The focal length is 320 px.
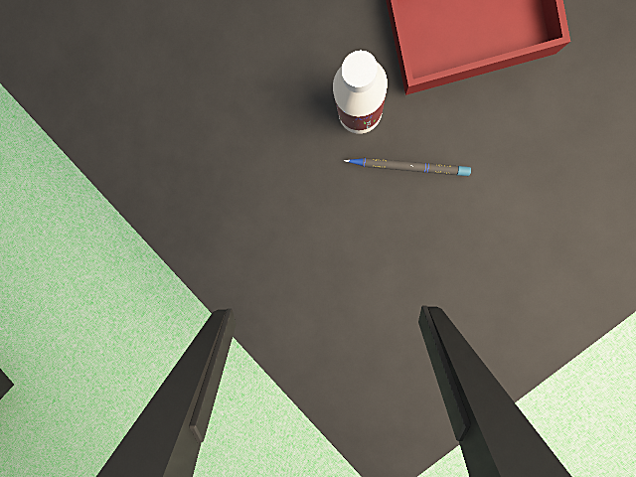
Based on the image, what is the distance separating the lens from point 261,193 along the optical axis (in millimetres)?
401

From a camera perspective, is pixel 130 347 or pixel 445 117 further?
pixel 130 347

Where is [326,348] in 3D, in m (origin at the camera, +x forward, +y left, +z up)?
(0.404, -0.011, -0.141)

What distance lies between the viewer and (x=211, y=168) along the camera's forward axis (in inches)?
16.07

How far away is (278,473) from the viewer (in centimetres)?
124.4

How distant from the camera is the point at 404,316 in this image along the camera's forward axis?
387 mm

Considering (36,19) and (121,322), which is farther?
(121,322)

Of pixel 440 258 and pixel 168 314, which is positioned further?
pixel 168 314

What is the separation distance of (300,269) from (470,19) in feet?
1.136

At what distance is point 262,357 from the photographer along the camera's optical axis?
0.417 meters

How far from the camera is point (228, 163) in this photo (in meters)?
0.405

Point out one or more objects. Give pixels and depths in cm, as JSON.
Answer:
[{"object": "tray", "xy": [471, 37], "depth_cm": 35.2}, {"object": "pen", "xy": [412, 166], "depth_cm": 36.3}, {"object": "bottle", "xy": [360, 91], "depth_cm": 27.9}]

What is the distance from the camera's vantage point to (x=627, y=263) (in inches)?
13.75

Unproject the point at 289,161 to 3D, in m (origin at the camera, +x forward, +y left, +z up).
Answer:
(0.393, 0.035, 0.096)

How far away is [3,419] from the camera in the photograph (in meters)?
1.412

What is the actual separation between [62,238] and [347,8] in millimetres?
1462

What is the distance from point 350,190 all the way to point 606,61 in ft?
0.998

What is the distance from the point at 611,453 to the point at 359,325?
1.314 meters
